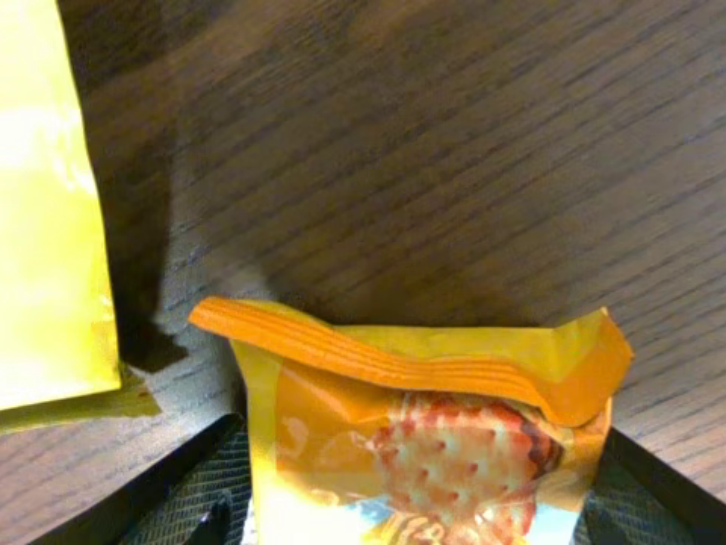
distance pixel [459, 464] and pixel [49, 520]
Use metres. Roughly is fine.
The straight-line distance between pixel [459, 464] and pixel [49, 520] is 0.10 m.

distance pixel [442, 456] and pixel [563, 470]
Use metres. Roughly is fine.
The straight-line distance between pixel [442, 456] and pixel [563, 470] is 0.02 m.

distance pixel [439, 183] and pixel [167, 38]
Use metres. Roughly is fine.
The straight-line distance between pixel [439, 183] and pixel [167, 38] is 0.05 m.

